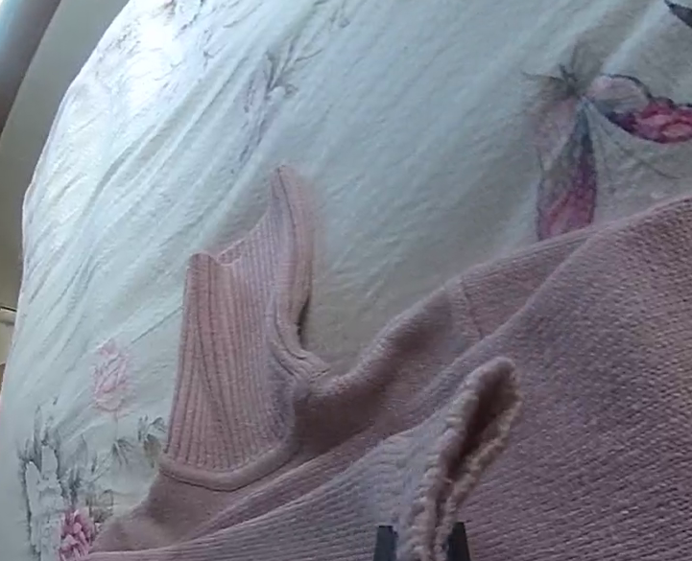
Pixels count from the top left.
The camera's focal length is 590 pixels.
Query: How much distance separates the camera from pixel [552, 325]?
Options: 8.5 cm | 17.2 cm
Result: 17.2 cm
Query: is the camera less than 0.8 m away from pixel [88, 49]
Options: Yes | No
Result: No
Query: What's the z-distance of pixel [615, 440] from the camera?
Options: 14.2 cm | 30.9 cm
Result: 14.2 cm
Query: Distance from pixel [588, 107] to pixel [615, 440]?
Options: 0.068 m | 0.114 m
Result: 0.114 m
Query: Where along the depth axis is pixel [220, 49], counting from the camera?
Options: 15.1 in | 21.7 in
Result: 21.7 in
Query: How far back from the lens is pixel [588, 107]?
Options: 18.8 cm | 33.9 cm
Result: 18.8 cm
